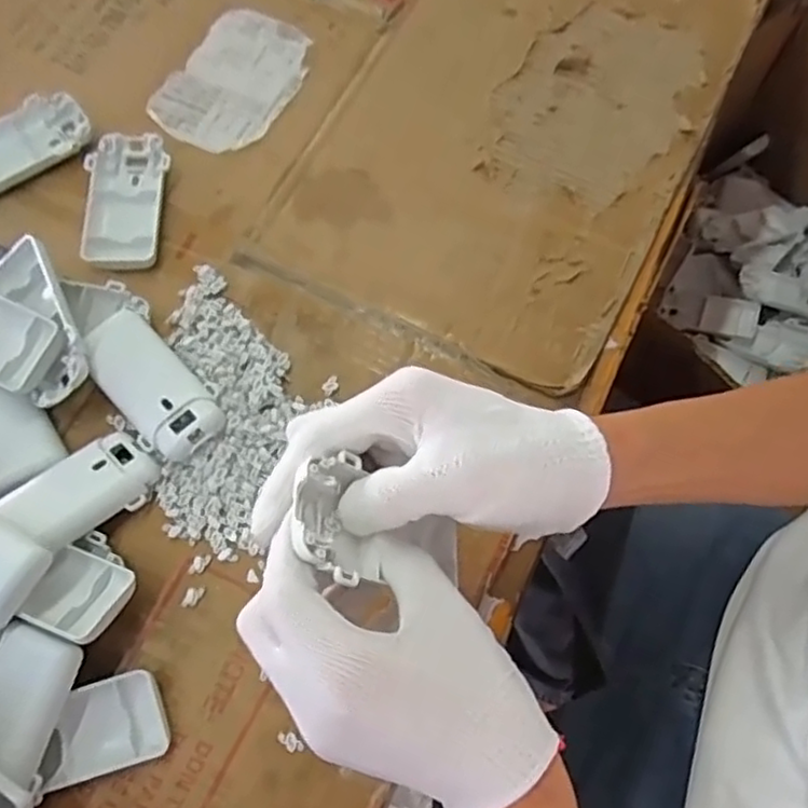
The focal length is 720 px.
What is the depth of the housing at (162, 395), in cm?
42.4
